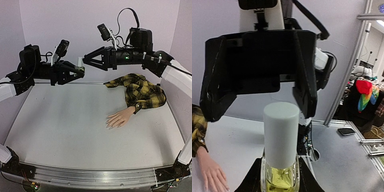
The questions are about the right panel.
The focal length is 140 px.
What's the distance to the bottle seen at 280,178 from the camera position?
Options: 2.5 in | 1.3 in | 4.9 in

2.5 in

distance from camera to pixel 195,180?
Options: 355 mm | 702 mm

355 mm

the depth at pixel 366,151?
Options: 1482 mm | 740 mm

740 mm

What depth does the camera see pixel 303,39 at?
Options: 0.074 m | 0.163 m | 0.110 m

0.110 m

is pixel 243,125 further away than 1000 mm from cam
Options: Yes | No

No

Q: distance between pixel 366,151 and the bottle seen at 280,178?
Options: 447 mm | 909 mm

909 mm

